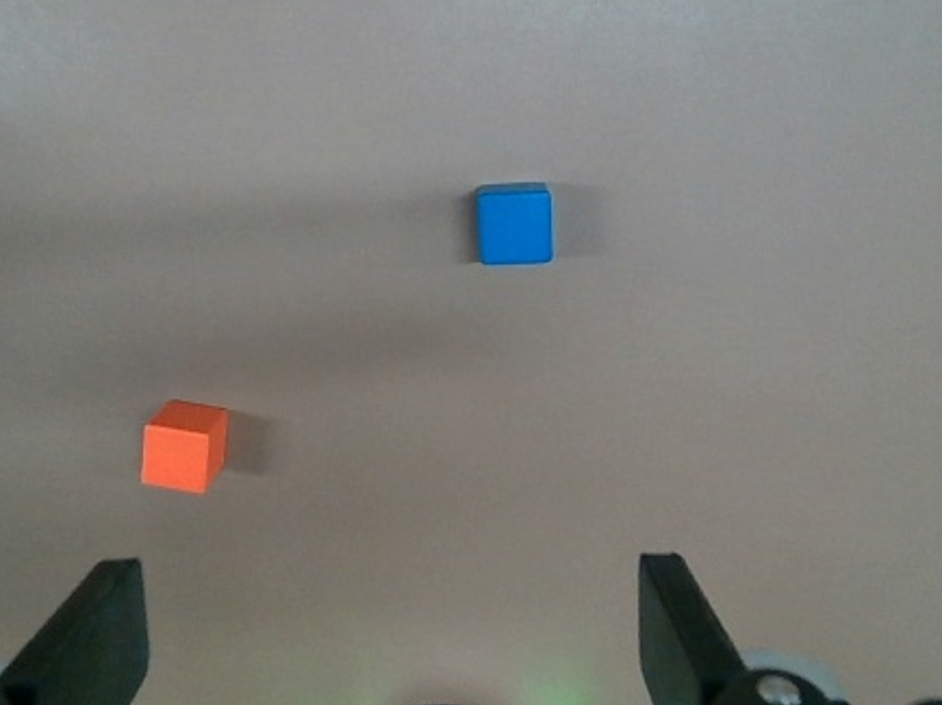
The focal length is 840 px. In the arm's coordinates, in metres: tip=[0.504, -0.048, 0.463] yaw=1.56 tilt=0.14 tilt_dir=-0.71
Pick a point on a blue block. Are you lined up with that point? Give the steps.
Blue block: at (513, 211)
Going straight down, the gripper lands at: (481, 215)
Error right in the image: about 0.022 m
Error up in the image: about 0.002 m
Image right, in the arm's axes = (cos(yaw), sin(yaw)) = (cos(1.56), sin(1.56)) = (0.011, 1.000)
Image up, in the arm's axes = (-sin(yaw), cos(yaw)) = (-1.000, 0.011)
Move = error right * image right + error up * image up = 0.022 * (0.011, 1.000) + 0.002 * (-1.000, 0.011) = (-0.002, 0.022) m
Goal = tip + move = (0.504, -0.048) + (-0.002, 0.022) = (0.502, -0.026) m
Distance to move = sqrt((-0.002)^2 + 0.022^2) = 0.022 m
Lined up (within 0.02 m)? 0.022 >= 0.02, so no
